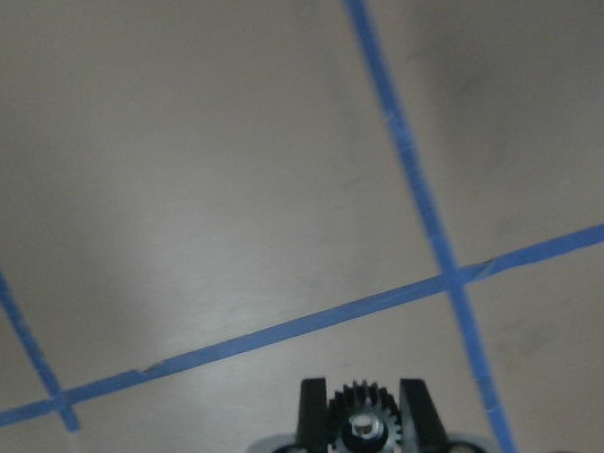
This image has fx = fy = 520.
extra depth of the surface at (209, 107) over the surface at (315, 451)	157 millimetres
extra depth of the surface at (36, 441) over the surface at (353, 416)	184 millimetres
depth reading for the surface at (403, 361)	302 millimetres
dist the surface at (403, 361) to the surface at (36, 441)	233 millimetres
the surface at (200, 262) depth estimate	296 millimetres
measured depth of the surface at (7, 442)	338 millimetres
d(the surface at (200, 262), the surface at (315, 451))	192 millimetres
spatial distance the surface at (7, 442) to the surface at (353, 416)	284 millimetres
